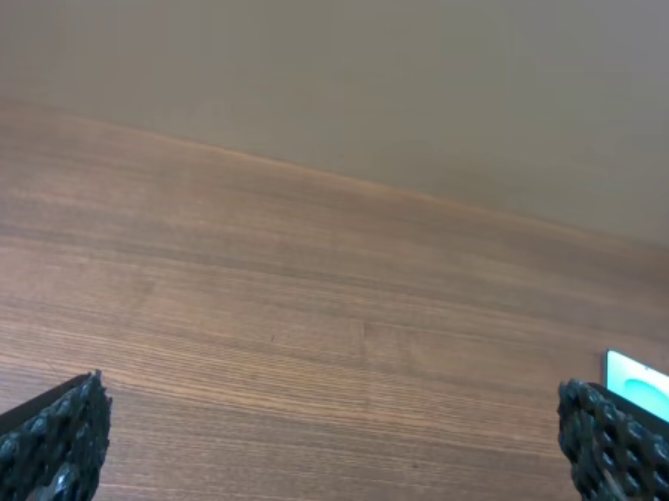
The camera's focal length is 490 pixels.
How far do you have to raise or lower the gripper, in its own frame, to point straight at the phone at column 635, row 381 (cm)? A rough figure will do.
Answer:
21 down
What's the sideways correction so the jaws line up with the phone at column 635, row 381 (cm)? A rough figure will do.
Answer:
24 to the right
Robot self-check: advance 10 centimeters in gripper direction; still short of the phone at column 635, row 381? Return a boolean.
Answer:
true
